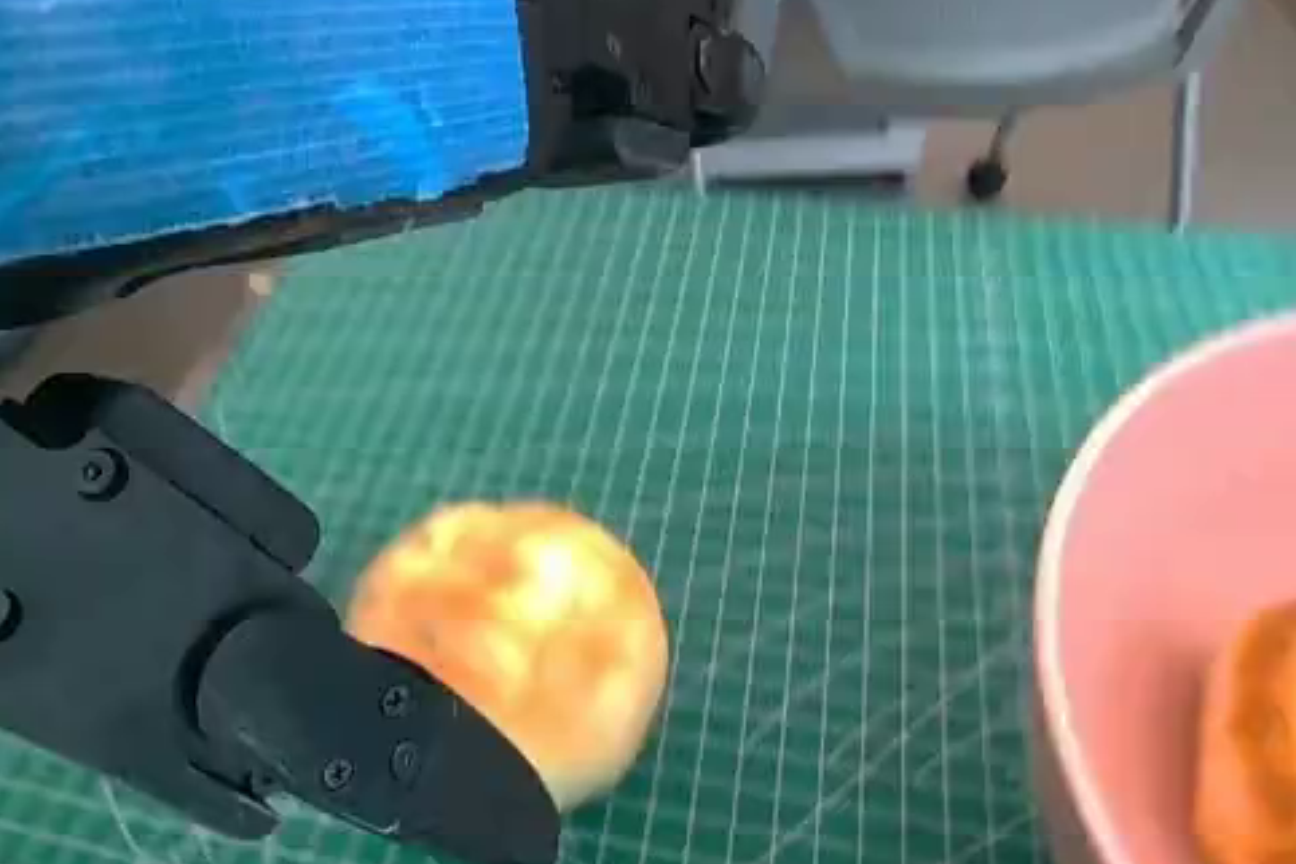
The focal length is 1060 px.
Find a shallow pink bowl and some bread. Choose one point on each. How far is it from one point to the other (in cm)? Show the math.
Shallow pink bowl: pixel (1222, 495), depth ≈ 22.8 cm
Bread: pixel (524, 605), depth ≈ 24.0 cm
Gap in the image plane ≈ 15.5 cm
Depth gap = 24.0 - 22.8 = 1.2 cm
Straight-line distance = sqrt(gap in the image plane^2 + depth gap^2) = sqrt(15.5^2 + 1.2^2) = 15.5 cm
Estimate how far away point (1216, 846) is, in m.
0.205
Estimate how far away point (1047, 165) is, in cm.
156.3
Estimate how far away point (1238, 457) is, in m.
0.225
